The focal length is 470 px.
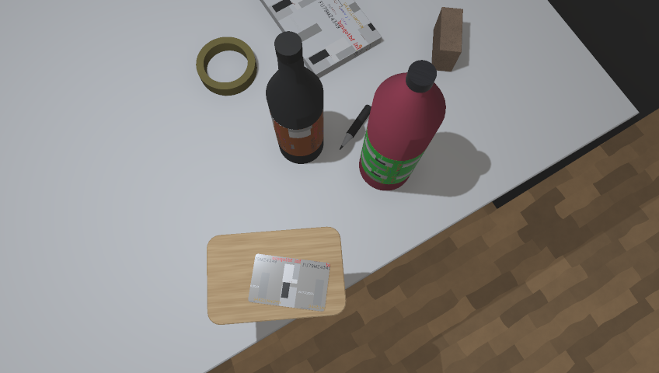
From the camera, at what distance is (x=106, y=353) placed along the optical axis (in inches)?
27.77

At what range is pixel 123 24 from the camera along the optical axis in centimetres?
85.6

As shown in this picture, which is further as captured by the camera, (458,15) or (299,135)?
(458,15)

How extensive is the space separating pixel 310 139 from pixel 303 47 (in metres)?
0.217

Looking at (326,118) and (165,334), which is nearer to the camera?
(165,334)

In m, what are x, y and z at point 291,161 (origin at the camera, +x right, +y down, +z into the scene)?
(-0.064, -0.042, 0.786)

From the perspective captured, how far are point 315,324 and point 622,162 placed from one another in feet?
4.140

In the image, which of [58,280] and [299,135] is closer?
[299,135]

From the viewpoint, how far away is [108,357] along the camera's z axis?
2.311 ft

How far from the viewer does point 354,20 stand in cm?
83.9

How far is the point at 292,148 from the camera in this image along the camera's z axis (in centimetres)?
71.7

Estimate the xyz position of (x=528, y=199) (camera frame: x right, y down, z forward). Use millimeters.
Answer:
(715, 46, 1698)

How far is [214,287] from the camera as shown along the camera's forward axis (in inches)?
20.81

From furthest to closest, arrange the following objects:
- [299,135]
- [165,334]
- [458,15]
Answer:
[458,15], [165,334], [299,135]

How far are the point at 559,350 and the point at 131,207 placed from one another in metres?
1.438

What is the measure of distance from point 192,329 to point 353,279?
25.7 centimetres

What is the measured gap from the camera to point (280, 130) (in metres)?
0.663

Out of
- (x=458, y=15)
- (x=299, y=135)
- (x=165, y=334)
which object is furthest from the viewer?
(x=458, y=15)

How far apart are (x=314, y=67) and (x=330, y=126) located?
107mm

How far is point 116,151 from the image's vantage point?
791 millimetres

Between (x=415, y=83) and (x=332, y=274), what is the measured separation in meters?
0.228

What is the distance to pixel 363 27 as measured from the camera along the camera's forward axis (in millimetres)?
835

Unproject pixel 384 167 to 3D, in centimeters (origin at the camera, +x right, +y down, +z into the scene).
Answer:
(7.7, -2.7, 66.7)
